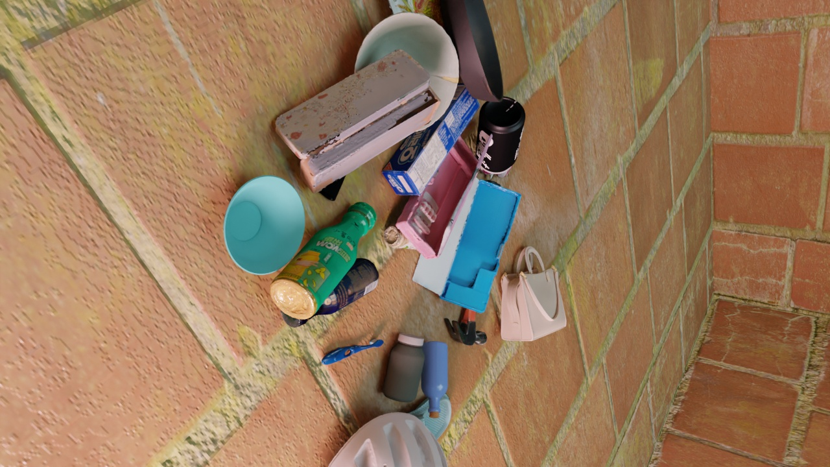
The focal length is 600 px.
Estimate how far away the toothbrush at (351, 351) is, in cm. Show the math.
Edge pixels: (321, 362), (381, 339)
Real size across the line of sight ≈ 10.2 cm
Size in pixels = √((381 - 321)² + (362 - 339)²) = 64 px
Distance = focal length · real size / size in pixels = 600 · 10.2 / 64 = 95.6 cm
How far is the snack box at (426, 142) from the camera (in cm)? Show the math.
Edge pixels: (468, 90), (394, 192)
Real size across the line of sight ≈ 20.9 cm
Size in pixels = √((468 - 394)² + (192 - 90)²) = 126 px
Distance = focal length · real size / size in pixels = 600 · 20.9 / 126 = 99.5 cm
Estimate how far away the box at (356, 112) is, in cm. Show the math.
Edge pixels: (293, 153), (429, 74)
Real size across the line of sight ≈ 21.5 cm
Size in pixels = √((429 - 293)² + (153 - 74)²) = 157 px
Distance = focal length · real size / size in pixels = 600 · 21.5 / 157 = 82.2 cm
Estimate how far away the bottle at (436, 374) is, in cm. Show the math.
Edge pixels: (434, 341), (434, 418)
Real size across the line of sight ≈ 13.8 cm
Size in pixels = 418 - 341 = 77 px
Distance = focal length · real size / size in pixels = 600 · 13.8 / 77 = 107.5 cm
